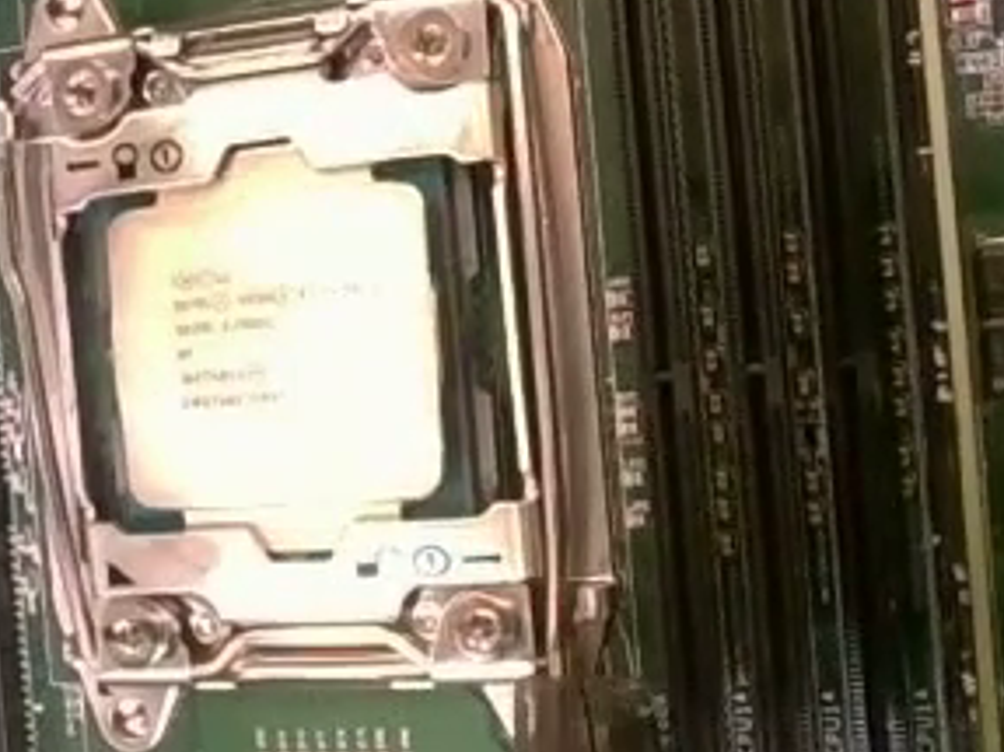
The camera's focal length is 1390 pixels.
would the pale silver cpu at (299,250) be more than 4 inches across
True or false? false
From this vantage point, how far off is the motherboard at (529,197)? 6.4 inches
